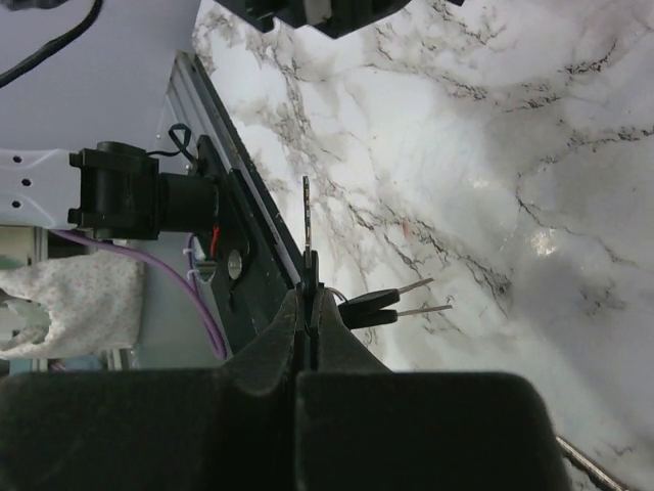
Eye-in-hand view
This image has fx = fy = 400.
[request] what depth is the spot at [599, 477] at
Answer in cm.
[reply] That's 15.5 cm.
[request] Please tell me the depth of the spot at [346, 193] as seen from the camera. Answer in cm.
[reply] That's 27.9 cm.
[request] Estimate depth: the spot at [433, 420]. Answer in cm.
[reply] The spot at [433, 420] sits about 3.2 cm away.
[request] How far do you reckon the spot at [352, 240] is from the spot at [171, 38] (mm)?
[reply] I'd say 480 mm.
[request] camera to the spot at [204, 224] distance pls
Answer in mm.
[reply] About 432 mm from the camera.
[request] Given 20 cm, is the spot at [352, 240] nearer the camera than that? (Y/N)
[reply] N
